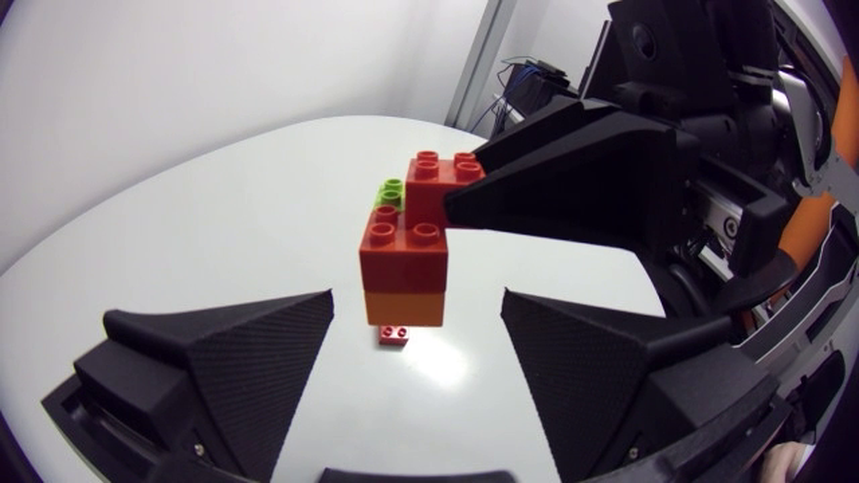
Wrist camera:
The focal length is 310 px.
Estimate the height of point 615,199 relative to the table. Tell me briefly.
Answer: It's 29.0 centimetres up.
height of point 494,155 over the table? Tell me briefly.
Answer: Its height is 26.8 centimetres.
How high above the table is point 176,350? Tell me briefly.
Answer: Its height is 27.2 centimetres.
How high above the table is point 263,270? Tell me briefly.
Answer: Its height is 0.0 centimetres.
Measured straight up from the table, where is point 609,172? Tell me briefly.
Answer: Its height is 29.6 centimetres.
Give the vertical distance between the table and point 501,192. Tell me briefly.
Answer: Its height is 27.3 centimetres.
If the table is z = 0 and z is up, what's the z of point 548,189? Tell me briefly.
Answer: It's 28.1 centimetres up.
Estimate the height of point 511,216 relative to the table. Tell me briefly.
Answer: It's 26.7 centimetres up.
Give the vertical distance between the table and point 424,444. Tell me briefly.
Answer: Its height is 0.0 centimetres.
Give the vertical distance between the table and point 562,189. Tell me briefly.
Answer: Its height is 28.4 centimetres.
